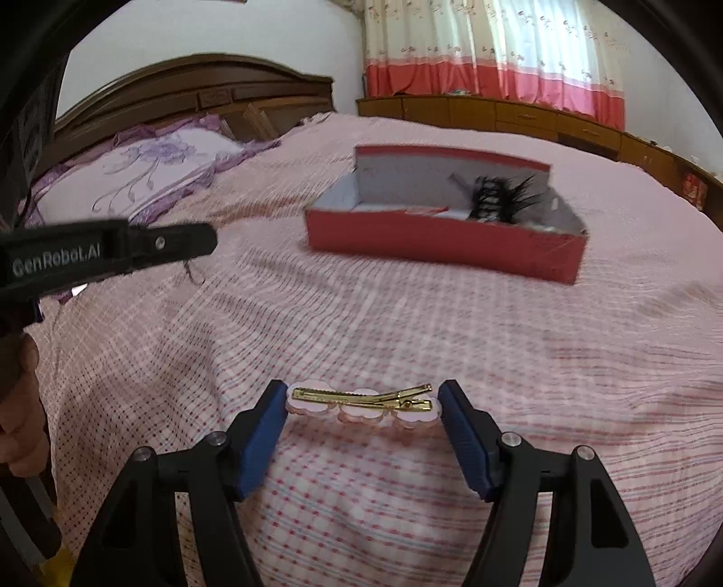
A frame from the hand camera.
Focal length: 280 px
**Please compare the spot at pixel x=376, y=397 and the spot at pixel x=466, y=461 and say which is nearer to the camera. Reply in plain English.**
The spot at pixel x=466, y=461 is closer to the camera.

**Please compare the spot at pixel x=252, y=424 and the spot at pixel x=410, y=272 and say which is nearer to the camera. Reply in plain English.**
The spot at pixel x=252, y=424 is closer to the camera.

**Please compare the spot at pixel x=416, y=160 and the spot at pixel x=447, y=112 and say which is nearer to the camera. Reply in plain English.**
The spot at pixel x=416, y=160 is closer to the camera.

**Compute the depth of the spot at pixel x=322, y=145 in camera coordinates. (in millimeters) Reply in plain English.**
It's about 778 mm away.

